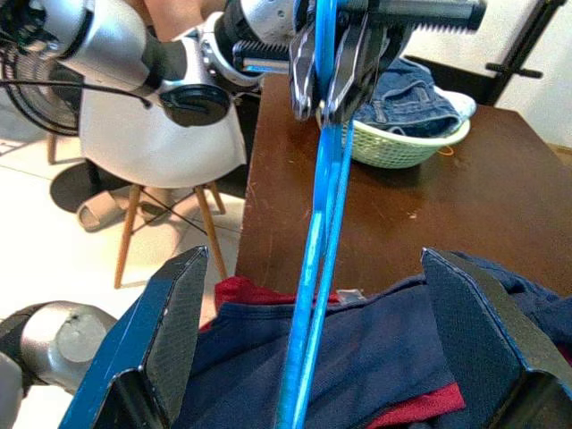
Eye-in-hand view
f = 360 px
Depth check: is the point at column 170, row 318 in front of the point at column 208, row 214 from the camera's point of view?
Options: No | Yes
Yes
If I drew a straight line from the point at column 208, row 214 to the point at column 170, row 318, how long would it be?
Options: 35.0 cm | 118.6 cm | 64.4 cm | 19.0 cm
118.6 cm
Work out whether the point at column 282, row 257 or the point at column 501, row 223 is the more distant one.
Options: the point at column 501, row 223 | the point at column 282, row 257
the point at column 501, row 223
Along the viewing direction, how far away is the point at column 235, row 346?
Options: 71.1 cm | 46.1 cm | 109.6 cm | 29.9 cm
29.9 cm
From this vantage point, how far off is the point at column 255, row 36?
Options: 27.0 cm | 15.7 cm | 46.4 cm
27.0 cm
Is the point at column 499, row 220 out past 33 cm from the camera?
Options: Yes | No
Yes
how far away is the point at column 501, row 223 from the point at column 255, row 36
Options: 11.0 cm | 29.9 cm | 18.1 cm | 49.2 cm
49.2 cm
